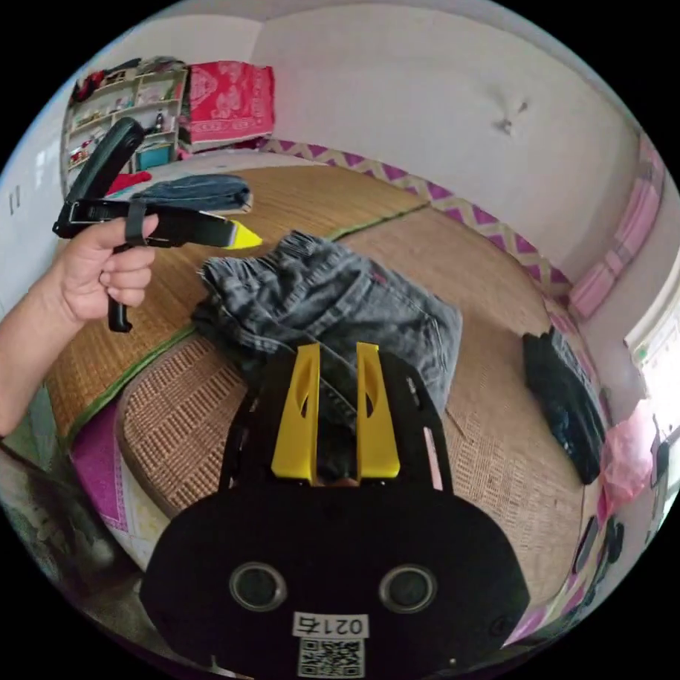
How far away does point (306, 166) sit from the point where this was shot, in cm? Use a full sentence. Measured from the camera, point (306, 166) is 193.9 centimeters away.
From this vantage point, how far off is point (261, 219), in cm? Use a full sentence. Along the camera's viewing axis, point (261, 219) is 83.4 centimeters out.
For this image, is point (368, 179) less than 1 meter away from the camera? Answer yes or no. no
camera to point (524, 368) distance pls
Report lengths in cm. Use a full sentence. The depth of point (524, 368) is 66.8 centimeters.
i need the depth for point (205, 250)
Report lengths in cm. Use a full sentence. In this image, the depth of point (205, 250) is roughly 61.4 centimeters.
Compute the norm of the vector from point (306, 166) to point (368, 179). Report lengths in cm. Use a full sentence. The straight-line distance between point (306, 166) and point (368, 179) is 73.5 centimeters.
